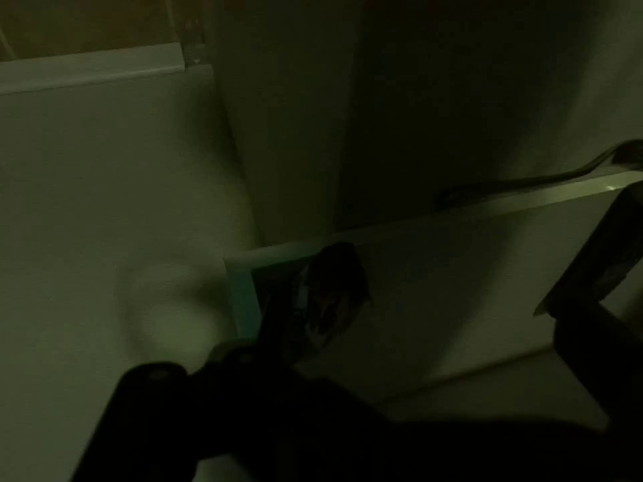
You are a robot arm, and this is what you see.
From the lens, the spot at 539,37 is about 22.8cm away.
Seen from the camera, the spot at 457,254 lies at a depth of 35.8cm.
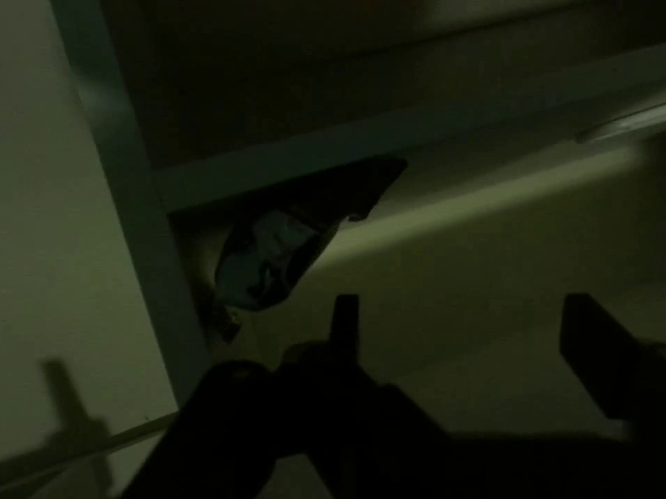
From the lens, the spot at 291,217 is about 17.0cm away.
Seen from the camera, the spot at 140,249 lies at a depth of 15.5cm.
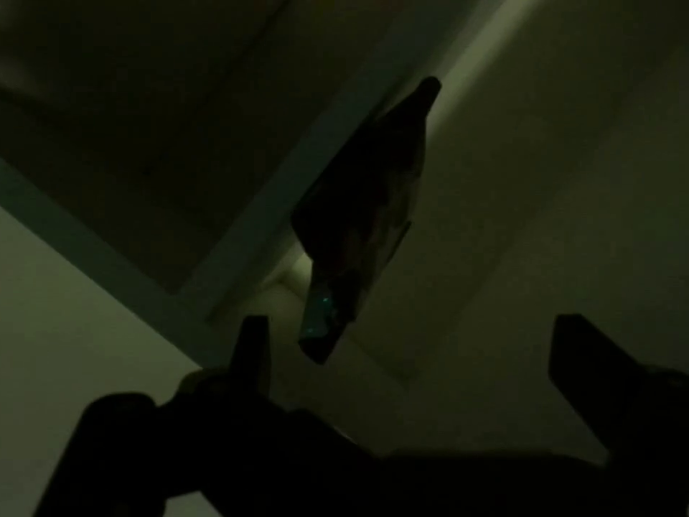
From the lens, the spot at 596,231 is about 57.2cm away.
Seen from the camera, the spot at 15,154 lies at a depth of 19.4cm.
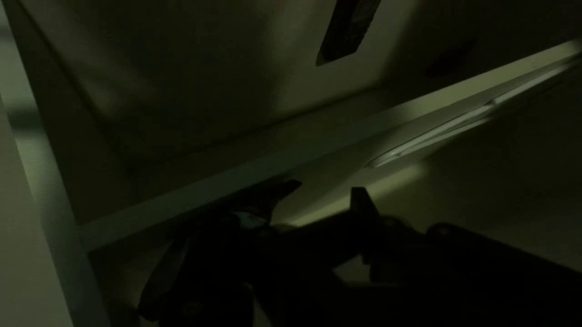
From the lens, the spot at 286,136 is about 63.8cm away.
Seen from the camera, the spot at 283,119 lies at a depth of 64.0cm.
